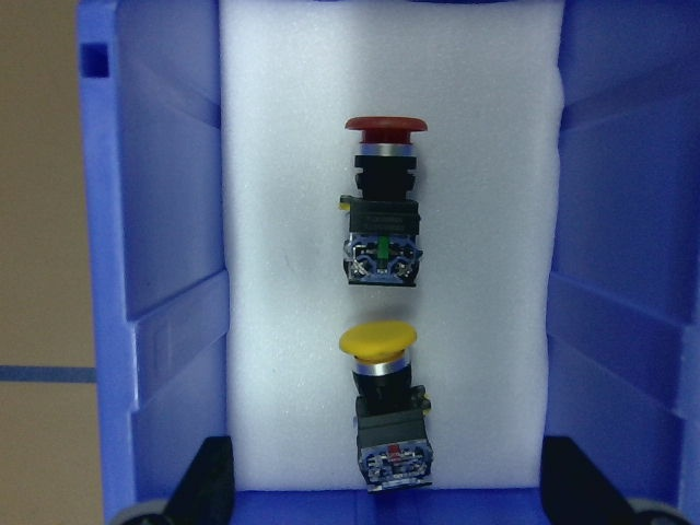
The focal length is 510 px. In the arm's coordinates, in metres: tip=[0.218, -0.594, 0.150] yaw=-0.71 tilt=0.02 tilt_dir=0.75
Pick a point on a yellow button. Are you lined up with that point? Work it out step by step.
Yellow button: pixel (380, 341)
Where the gripper would land: (379, 368)
Gap right in the picture ≈ 0.000 m
Gap up in the picture ≈ 0.013 m
Picture right, in the arm's axes = (cos(yaw), sin(yaw)) = (cos(-0.71), sin(-0.71)) = (0.758, -0.652)
Picture up, in the arm's axes = (-sin(yaw), cos(yaw)) = (0.652, 0.758)
Move = gap right × picture right + gap up × picture up = 0.000 × (0.758, -0.652) + 0.013 × (0.652, 0.758) = (0.008, 0.010) m
Target = tip + move = (0.218, -0.594) + (0.008, 0.010) = (0.226, -0.584) m
Length of the move = √(0.008² + 0.010²) = 0.013 m
Lined up (within 0.02 m)? 0.013 < 0.02, so yes
